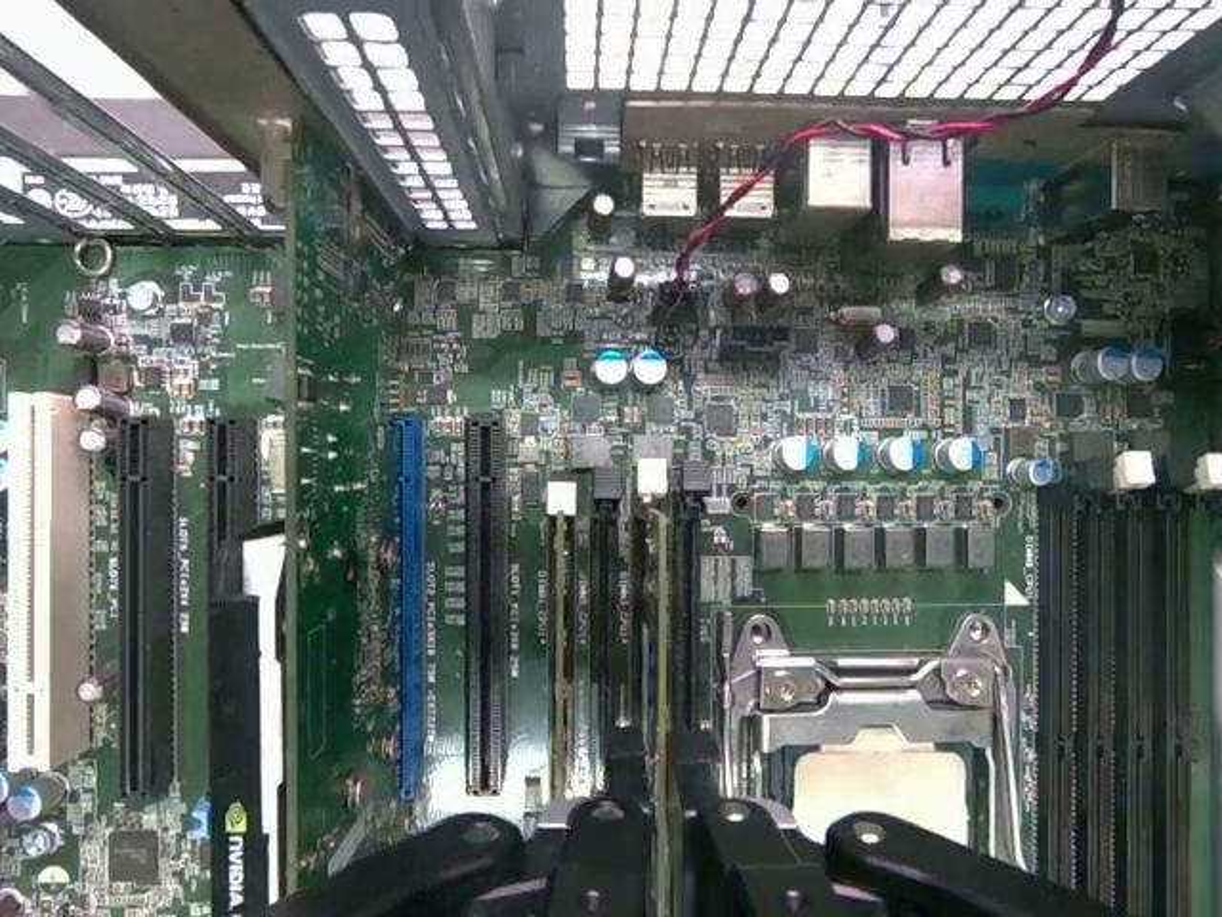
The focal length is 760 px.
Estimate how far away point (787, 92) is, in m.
0.152
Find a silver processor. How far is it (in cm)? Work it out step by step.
Position in the image: (867, 791)
Opposite edges: (795, 784), (965, 786)
Span in the image = sqrt((965 - 795)^2 + (786 - 784)^2) = 170 px
Real span: about 4.2 cm
Distance from the camera = focal length * real span / span in the image = 760 * 4.2 / 170 = 18.8 cm
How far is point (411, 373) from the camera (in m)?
0.187
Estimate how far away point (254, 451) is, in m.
0.185
